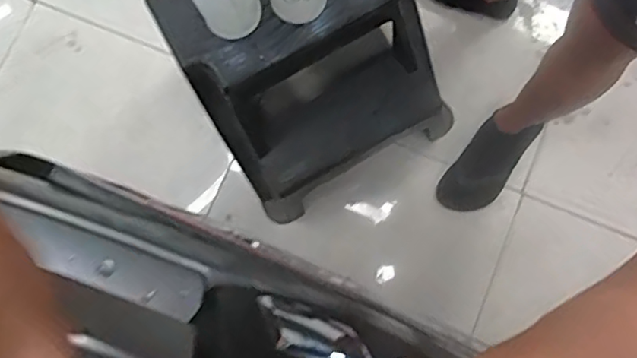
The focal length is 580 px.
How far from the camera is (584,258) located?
115.1cm

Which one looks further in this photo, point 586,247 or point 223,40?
point 586,247

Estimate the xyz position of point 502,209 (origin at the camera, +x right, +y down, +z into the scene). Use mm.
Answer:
(390, 63, 1203)

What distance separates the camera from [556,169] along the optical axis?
121.6cm

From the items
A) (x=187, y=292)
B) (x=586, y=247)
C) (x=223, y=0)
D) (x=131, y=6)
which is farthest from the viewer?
(x=131, y=6)

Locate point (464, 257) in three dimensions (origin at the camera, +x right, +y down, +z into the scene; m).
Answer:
(0.298, 0.157, 1.169)

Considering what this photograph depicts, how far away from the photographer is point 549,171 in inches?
47.90

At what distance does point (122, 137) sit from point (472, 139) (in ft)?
2.657

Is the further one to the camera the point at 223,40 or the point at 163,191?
the point at 163,191

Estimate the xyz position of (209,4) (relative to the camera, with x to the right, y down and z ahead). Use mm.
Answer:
(-161, -261, 854)

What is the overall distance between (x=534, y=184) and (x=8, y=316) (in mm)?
1191

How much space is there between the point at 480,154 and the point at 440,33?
29.3cm

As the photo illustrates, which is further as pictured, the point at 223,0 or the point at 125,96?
the point at 125,96

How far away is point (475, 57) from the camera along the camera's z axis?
4.163 feet

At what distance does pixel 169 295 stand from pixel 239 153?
30.23 inches

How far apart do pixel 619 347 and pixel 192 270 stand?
0.780 ft

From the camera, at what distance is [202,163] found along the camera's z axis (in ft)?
4.743

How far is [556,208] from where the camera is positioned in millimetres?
1194

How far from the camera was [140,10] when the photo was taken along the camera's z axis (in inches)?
53.83

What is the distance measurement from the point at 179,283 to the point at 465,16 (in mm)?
1094

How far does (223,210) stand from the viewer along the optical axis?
1.241 metres

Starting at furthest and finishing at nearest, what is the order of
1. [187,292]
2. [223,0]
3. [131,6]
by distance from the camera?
1. [131,6]
2. [223,0]
3. [187,292]

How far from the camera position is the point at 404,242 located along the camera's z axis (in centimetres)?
118.7
